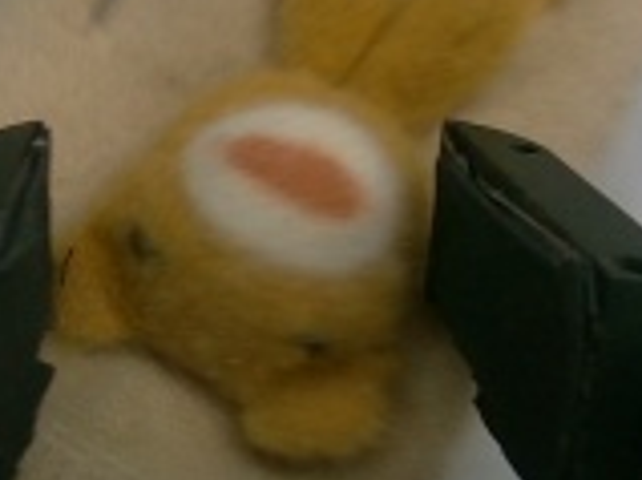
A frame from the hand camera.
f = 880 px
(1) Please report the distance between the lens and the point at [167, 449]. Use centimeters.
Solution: Looks like 9.2 cm.
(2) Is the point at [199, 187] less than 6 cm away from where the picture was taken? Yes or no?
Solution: No.
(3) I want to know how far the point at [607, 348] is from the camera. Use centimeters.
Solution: The depth is 7.3 cm.
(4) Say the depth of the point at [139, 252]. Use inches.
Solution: Close to 3.7 in.
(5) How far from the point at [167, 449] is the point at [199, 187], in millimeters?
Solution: That's roughly 27 mm.
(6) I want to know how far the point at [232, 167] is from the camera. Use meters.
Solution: Roughly 0.095 m.
